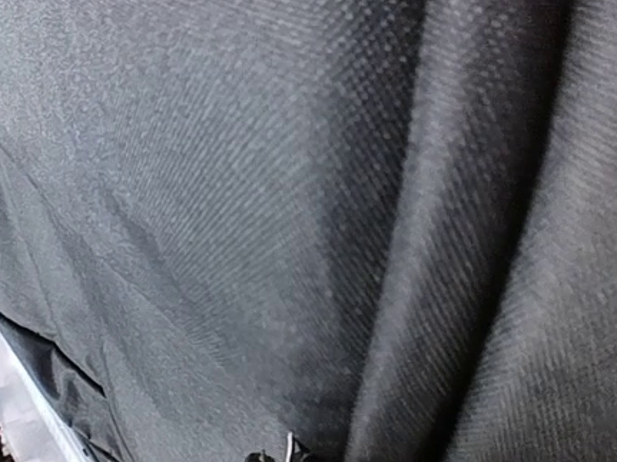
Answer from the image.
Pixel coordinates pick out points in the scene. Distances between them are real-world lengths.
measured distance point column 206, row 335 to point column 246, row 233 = 3.7 centimetres
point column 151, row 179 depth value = 8.9 centimetres
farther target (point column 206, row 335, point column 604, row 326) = Point column 206, row 335
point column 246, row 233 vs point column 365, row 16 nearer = Point column 365, row 16
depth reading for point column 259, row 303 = 8.1 centimetres
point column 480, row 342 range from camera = 5.9 centimetres
